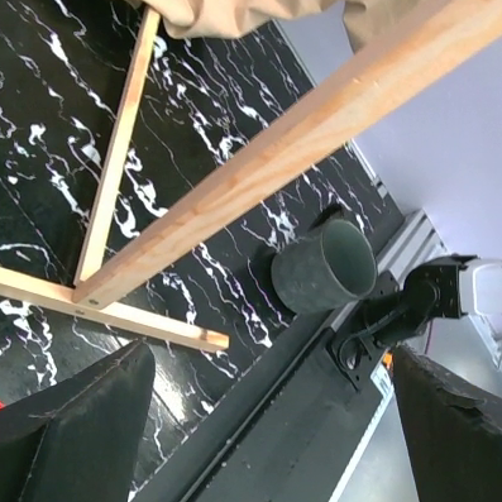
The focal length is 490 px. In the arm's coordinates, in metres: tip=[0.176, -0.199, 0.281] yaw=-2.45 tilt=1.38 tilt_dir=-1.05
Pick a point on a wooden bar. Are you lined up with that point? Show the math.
Wooden bar: at (472, 10)
Spot straight below the gripper: (11, 442)
Gap right in the picture: about 0.018 m
Gap up in the picture: about 0.099 m
Picture right, in the arm's axes = (cos(yaw), sin(yaw)) = (cos(-2.45), sin(-2.45)) = (-0.770, -0.638)
Picture up, in the arm's axes = (-sin(yaw), cos(yaw)) = (0.638, -0.770)
Move = gap right * picture right + gap up * picture up = 0.018 * (-0.770, -0.638) + 0.099 * (0.638, -0.770) = (0.049, -0.088) m
Goal = tip + move = (0.176, -0.199) + (0.049, -0.088) = (0.225, -0.287) m
Distance to move = sqrt(0.049^2 + (-0.088)^2) = 0.101 m
Lined up (within 0.02 m)? 0.101 >= 0.02, so no
